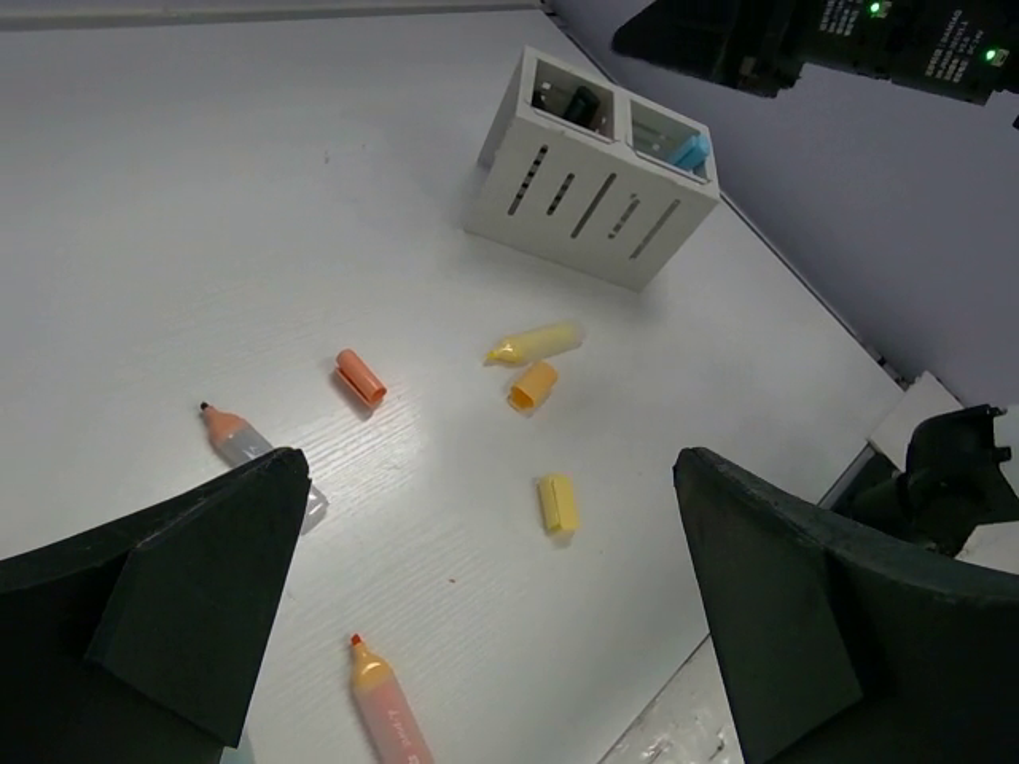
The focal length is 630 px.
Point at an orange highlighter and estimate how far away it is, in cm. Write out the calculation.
Position in the image: (398, 739)
Opposite edges: (362, 713), (404, 694)
Size in pixels = √((404 − 362)² + (713 − 694)²) = 46 px
Physical size ≈ 2.4 cm
Depth = focal length × physical size / size in pixels = 630 × 2.4 / 46 = 32.9 cm
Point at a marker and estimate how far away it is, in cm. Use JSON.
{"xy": [234, 438], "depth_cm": 38.1}
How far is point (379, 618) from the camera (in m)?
0.37
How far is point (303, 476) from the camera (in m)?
0.15
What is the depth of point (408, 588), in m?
0.38
